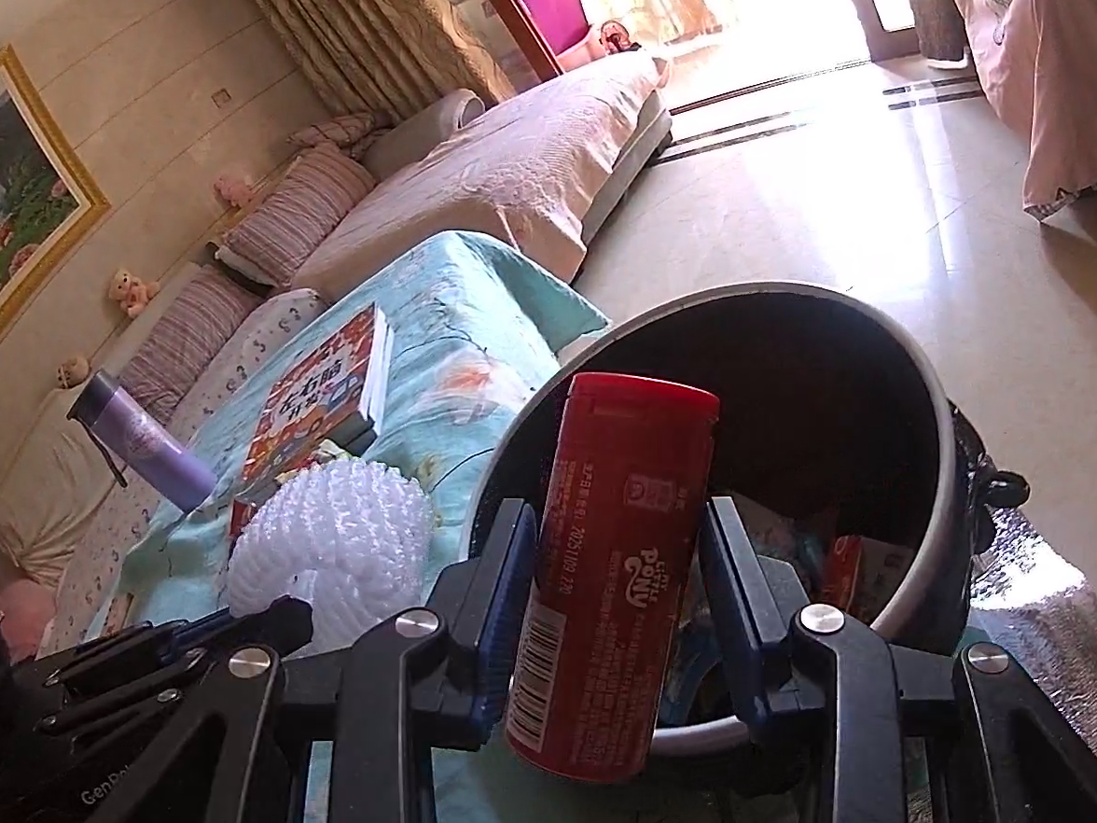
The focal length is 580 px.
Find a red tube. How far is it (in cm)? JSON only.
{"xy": [610, 576], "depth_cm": 10.1}
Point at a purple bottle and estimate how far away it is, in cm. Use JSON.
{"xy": [144, 445], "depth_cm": 46.3}
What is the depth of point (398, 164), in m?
2.288
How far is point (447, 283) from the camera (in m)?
0.555
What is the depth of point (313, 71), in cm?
242.1
